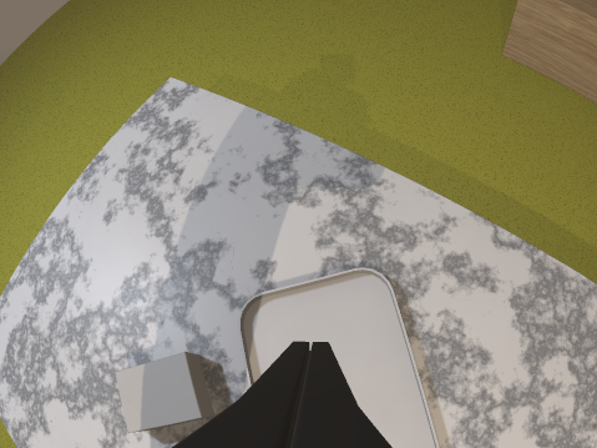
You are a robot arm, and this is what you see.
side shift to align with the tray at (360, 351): 3.2 centimeters to the right
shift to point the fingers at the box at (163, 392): 17.7 centimeters to the left, then 14.7 centimeters down
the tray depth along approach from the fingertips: 22.1 centimeters
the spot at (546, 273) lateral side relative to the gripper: right
